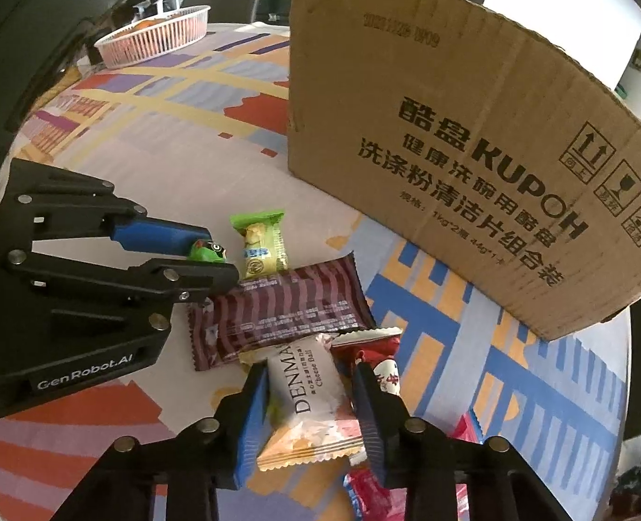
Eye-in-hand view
proximity winner the point at (473, 228) vs the point at (300, 151)	point at (473, 228)
more remote of the point at (479, 83) and the point at (518, 442)	point at (518, 442)
depth at the point at (397, 151) (inches)	5.4
the point at (446, 331) range from camera (inches)	6.1
the point at (205, 436) depth (from camera) (inches)	2.5
